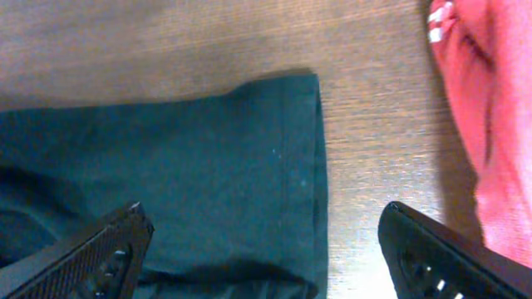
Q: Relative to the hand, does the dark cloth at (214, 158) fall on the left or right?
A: My answer: left.
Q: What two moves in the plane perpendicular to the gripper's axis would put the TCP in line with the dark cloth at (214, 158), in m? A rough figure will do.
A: It's 0.04 m to the left and 0.03 m down in the gripper's frame.
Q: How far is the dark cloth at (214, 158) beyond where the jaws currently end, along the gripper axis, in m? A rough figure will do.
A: 0.12 m in the pointing direction.
